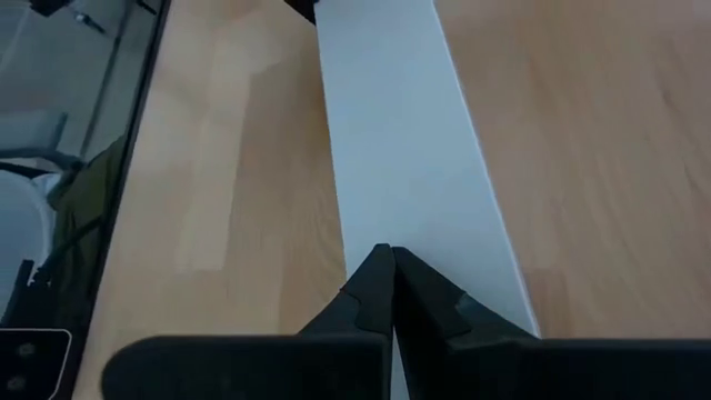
Q: the camera and the surface at (473, 109) more than 40cm apart?
A: no
Q: depth check: the surface at (591, 101) vs the surface at (221, 209), which is farther
A: the surface at (221, 209)
Q: Less than 50cm from the camera: is that where the surface at (303, 95) is?
A: yes
Q: Between the surface at (591, 101) and the surface at (284, 267), what's the distance?
A: approximately 16.7cm
Q: Need to know the nearer one: the surface at (296, 41) or the surface at (284, 267).
A: the surface at (284, 267)
Q: What is the true 3D distance from the surface at (429, 92) to the surface at (221, 209)?
A: approximately 15.9cm
Q: How distant is the surface at (473, 109) from the surface at (296, 41)?
A: approximately 14.6cm
Q: For this image, determine the depth of the surface at (429, 92).
A: approximately 12.6cm
